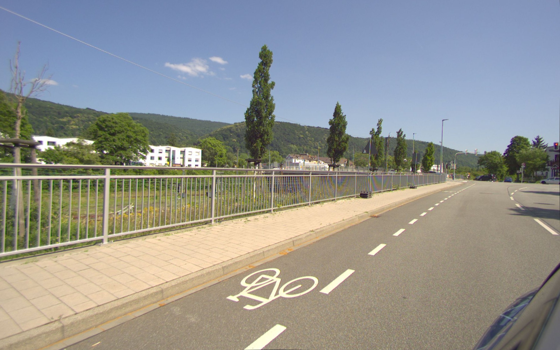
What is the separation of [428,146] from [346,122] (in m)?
27.9

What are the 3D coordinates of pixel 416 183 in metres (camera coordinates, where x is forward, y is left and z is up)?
(27.46, -13.30, -1.08)

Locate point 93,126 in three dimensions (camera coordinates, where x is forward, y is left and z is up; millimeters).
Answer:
(77287, 48834, 11580)

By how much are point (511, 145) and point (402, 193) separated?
8286 centimetres

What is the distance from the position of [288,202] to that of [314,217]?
1.52 metres

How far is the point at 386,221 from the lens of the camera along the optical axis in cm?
881

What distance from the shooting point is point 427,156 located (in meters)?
39.3

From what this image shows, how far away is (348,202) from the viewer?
1207cm

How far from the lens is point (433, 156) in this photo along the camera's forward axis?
39050mm

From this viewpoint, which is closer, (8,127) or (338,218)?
(338,218)

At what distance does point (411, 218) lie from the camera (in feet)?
30.7

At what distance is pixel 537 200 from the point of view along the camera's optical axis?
52.4 ft

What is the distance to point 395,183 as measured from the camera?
21452 millimetres

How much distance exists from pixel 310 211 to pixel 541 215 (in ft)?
27.5

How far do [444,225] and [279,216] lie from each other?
468cm

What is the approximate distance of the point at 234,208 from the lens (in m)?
9.14

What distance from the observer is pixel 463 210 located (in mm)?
11586

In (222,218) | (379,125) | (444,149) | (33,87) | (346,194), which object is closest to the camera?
(33,87)

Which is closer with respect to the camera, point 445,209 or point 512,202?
point 445,209

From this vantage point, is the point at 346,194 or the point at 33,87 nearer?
the point at 33,87

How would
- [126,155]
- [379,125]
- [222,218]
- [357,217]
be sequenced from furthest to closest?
[126,155] → [379,125] → [357,217] → [222,218]

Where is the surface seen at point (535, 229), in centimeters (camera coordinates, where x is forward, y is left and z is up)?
(767, -687, -148)

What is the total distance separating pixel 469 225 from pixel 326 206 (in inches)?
171
